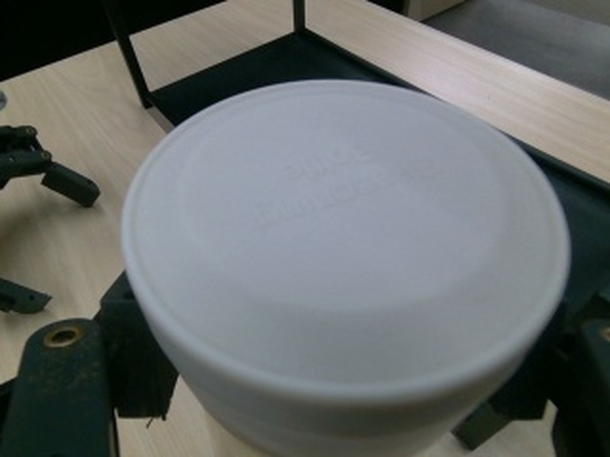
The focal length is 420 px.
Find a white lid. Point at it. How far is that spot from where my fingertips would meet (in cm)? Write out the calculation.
Where the fingertips would meet: pixel (308, 252), depth ≈ 11.2 cm
White lid: pixel (345, 235), depth ≈ 7.0 cm
Ahead = object depth − fingertip depth = 7.0 − 11.2 = -4.2 cm
Right of the fingertips ≈ 0.3 cm
Down from the fingertips ≈ -0.5 cm
Straight-line distance = √(ahead² + right² + down²) = √((-4.2)² + 0.3² + (-0.5)²) = 4.2 cm
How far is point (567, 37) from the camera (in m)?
1.608
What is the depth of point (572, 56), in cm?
152.2
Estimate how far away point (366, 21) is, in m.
0.492
